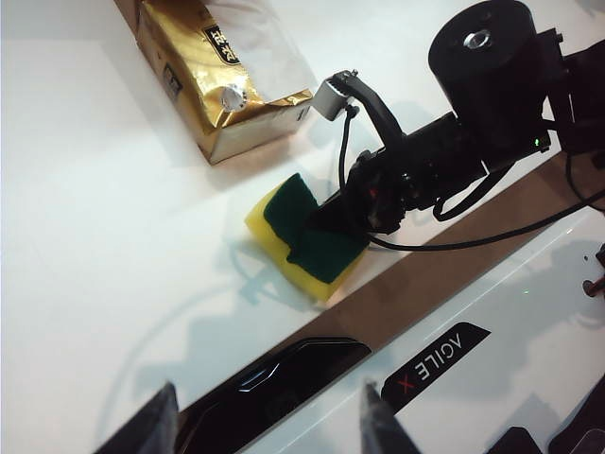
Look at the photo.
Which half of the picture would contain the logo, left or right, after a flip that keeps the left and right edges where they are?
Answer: Right.
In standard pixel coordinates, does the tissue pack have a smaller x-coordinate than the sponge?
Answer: Yes.
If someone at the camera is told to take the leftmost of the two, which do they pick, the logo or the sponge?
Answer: The sponge.
